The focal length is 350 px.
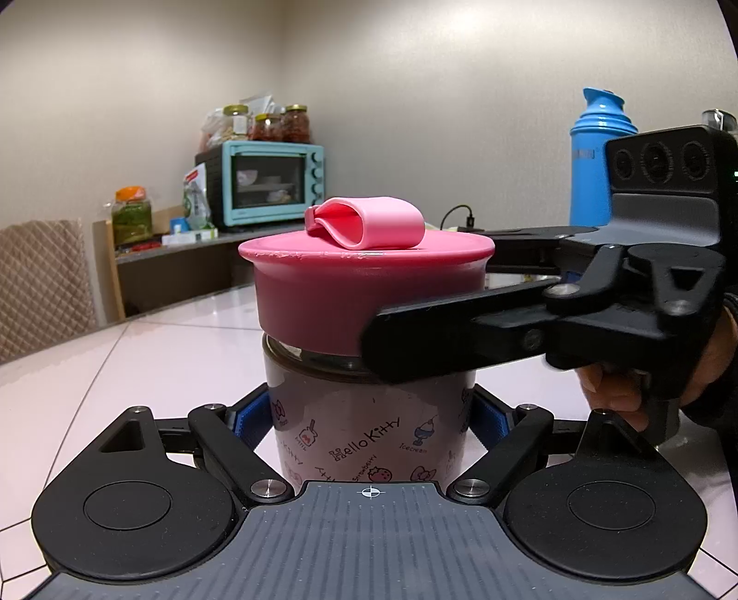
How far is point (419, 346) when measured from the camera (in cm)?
8.2

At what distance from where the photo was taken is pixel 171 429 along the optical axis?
8.2 cm

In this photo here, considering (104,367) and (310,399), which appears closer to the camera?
(310,399)

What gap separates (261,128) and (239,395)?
1100 millimetres

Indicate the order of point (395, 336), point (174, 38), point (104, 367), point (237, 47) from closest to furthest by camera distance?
point (395, 336)
point (104, 367)
point (174, 38)
point (237, 47)

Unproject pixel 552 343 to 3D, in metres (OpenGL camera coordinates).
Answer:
(0.042, -0.009, -0.071)

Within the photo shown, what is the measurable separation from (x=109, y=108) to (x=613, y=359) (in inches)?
54.15

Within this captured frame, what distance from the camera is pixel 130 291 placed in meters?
0.959

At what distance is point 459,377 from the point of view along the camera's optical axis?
95 mm

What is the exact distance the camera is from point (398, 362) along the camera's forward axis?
8.3cm

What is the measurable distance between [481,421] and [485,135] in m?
1.015

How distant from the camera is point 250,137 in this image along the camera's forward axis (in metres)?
1.058

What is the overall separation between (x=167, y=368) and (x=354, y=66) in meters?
1.249

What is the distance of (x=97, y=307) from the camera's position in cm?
89.0

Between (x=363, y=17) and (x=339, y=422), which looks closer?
(x=339, y=422)

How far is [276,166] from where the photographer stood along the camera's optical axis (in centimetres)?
114.3

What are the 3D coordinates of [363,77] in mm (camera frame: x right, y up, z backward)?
(-22, 831, -1080)

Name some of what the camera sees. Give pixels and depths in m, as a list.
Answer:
- upright bottle [369, 425]: 0.091 m
